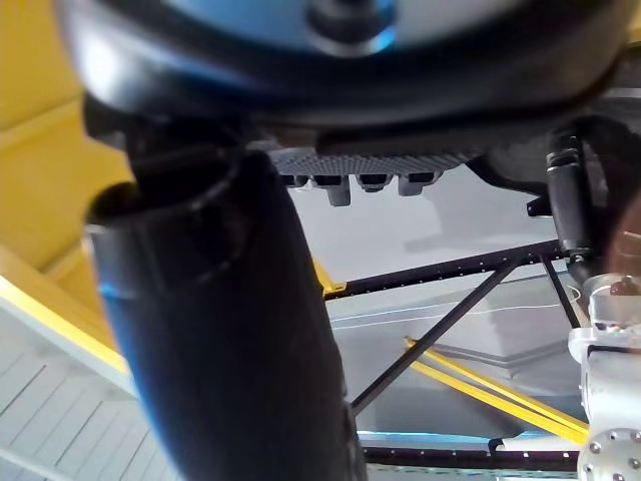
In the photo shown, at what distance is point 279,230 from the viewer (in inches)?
2.46

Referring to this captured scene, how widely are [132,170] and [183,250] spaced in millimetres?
18

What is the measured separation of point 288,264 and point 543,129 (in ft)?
0.190

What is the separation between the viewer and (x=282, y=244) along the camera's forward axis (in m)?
0.063

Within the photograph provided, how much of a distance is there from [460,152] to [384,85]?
2.5 centimetres

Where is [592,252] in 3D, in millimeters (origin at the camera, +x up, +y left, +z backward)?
(-5, -242, -277)

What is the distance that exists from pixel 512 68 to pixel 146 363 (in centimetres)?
8.2

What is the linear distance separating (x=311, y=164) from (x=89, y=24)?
0.047 metres

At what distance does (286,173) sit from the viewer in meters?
0.090

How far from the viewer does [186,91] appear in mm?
51

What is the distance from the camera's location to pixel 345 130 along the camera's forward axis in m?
0.058

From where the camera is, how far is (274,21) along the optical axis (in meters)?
0.045

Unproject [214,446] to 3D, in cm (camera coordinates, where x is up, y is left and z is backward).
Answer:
(-4.0, 2.2, -6.1)

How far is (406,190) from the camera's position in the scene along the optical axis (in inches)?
4.57

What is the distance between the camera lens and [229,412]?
0.059 meters

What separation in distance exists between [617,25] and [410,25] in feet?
0.116

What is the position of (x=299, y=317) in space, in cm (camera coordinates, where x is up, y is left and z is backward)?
(-1.5, 0.6, -6.6)

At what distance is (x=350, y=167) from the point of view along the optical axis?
7.9cm
